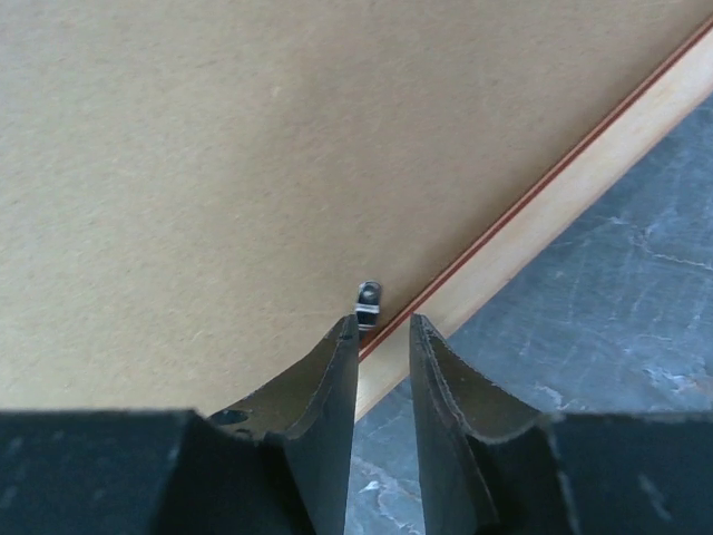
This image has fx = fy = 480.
**Question:** So how far away from us is point 370,94 in this picture (meters)?
**Answer:** About 0.149 m.

**Question:** Tell me how far into the scene point 8,89 sits, measured from the camera. [meters]
**Answer:** It's 0.153 m away.

**Question:** Say which is nearer to the lens: point 569,143 or point 510,363.
**Answer:** It's point 569,143.

**Question:** How far is it from point 510,363 over to point 401,459 (meters)?
**Answer:** Just about 0.056 m.

